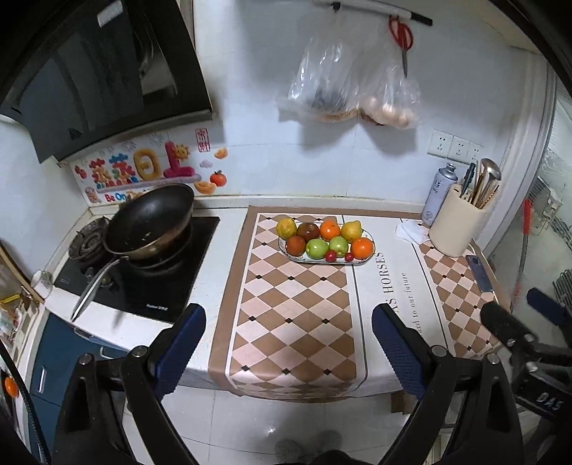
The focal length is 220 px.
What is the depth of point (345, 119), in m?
0.51
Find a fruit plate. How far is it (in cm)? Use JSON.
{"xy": [302, 259], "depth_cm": 58.9}
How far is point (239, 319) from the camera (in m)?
0.48
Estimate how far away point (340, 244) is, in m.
0.57
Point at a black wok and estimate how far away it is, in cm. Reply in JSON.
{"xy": [149, 223], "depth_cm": 62.6}
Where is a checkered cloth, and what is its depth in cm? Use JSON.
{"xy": [292, 344], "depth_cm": 43.2}
